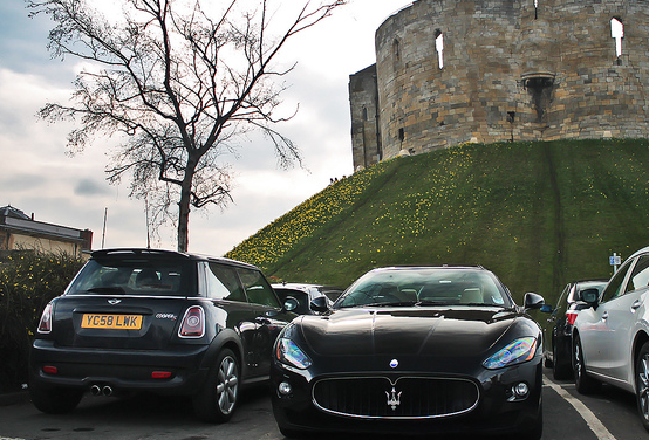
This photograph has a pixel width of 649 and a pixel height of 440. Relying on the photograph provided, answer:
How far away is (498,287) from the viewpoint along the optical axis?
6399 mm

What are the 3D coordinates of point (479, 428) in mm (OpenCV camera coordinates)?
(1056, 1423, 4561)

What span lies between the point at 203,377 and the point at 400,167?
40873mm

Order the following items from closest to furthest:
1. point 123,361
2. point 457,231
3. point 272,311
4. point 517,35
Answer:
point 123,361, point 272,311, point 457,231, point 517,35

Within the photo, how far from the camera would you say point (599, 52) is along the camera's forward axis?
155ft

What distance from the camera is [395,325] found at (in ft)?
17.0

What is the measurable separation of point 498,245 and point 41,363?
2653 centimetres

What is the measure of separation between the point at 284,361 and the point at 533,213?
31.0 metres

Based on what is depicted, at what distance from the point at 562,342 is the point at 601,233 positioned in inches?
892

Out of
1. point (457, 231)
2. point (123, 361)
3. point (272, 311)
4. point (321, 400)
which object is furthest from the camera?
point (457, 231)

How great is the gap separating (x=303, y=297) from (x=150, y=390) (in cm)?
398

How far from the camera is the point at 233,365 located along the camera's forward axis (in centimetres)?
646

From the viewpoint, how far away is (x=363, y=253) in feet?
105

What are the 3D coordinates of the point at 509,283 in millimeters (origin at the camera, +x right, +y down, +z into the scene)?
(7131, 2468, 25873)

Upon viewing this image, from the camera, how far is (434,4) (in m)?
49.4

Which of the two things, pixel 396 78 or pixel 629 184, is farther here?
pixel 396 78

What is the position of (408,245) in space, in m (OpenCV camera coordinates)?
(3.98, 1.20, 31.85)

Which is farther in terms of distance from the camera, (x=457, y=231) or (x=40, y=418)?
(x=457, y=231)

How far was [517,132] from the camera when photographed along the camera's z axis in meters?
47.4

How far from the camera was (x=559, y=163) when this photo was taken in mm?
40964

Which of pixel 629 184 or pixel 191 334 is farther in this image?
pixel 629 184

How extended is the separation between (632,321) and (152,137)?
57.3ft

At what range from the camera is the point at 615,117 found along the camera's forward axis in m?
45.7
